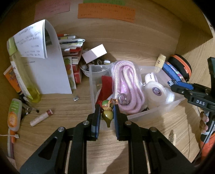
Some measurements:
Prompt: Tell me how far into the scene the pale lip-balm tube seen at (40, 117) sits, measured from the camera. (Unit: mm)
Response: Around 149 millimetres

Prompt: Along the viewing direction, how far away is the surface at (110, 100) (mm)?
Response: Around 130 millimetres

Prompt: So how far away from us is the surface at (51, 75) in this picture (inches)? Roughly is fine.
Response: Around 7 inches

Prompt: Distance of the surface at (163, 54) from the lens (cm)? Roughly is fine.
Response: Around 31 centimetres

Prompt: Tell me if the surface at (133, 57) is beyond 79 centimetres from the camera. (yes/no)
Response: No

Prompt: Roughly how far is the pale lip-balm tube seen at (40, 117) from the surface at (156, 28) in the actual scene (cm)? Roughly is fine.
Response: Around 52 centimetres

